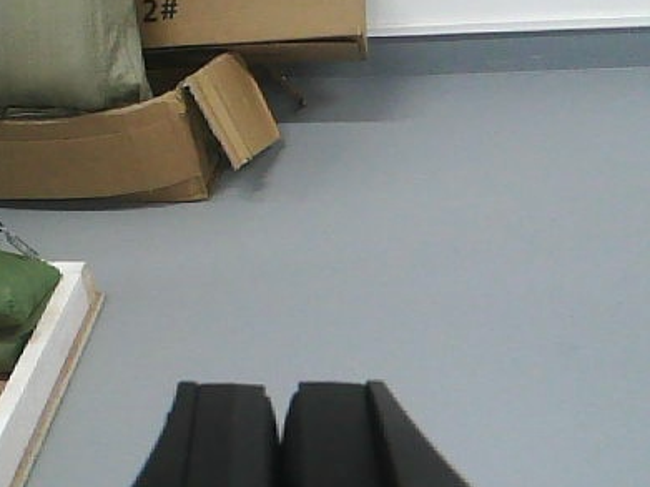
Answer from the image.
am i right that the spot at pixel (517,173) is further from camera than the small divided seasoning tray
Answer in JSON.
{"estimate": null}

